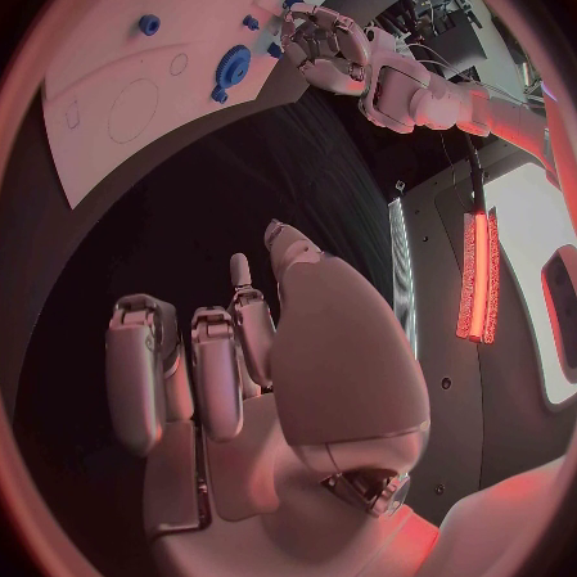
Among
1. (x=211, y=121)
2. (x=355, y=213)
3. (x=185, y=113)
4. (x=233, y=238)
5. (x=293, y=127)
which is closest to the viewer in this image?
(x=185, y=113)

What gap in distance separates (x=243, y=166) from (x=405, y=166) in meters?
3.429

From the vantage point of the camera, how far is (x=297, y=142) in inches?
44.18

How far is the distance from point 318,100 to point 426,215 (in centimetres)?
215.1

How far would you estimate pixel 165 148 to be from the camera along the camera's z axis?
21.2 cm

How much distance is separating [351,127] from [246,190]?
290.3 centimetres

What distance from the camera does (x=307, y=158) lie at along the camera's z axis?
1.162 meters

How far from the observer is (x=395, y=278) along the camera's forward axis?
6.569 ft

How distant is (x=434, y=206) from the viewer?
2.105 metres

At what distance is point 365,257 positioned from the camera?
148.4 cm

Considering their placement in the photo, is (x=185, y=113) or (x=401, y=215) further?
(x=401, y=215)

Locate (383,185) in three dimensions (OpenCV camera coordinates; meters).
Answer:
(1.928, -1.677, 2.997)

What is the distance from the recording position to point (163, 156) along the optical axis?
8.76 inches

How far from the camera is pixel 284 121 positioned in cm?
107.0

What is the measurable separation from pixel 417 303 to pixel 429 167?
8.082 ft

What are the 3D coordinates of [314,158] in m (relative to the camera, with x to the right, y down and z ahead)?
(0.205, -0.831, 1.237)

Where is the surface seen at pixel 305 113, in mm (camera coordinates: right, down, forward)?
(162, -1369, 1373)

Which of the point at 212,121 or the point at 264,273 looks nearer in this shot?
the point at 212,121

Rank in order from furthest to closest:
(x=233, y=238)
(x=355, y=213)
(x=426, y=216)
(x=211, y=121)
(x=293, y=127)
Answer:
1. (x=426, y=216)
2. (x=355, y=213)
3. (x=293, y=127)
4. (x=233, y=238)
5. (x=211, y=121)

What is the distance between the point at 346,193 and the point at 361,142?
1.917m

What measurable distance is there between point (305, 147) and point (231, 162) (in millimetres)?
764

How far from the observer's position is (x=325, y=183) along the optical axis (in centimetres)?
126.9

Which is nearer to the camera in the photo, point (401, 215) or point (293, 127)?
point (293, 127)
